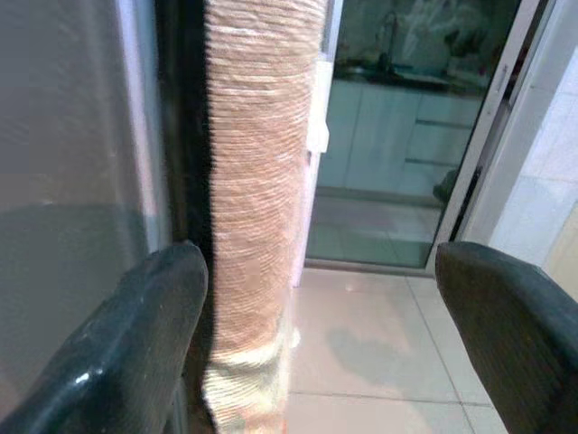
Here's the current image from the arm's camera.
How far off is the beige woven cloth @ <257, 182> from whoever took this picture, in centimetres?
Roughly 10.2 centimetres.
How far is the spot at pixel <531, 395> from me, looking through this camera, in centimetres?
Roughly 6.4 centimetres.
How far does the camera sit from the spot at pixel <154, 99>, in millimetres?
Roughly 93 millimetres.
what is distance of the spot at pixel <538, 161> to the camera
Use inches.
Roughly 40.7 inches.
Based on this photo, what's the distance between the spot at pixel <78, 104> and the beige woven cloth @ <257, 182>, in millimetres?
Roughly 50 millimetres.
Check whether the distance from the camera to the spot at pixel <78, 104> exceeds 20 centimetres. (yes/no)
No.
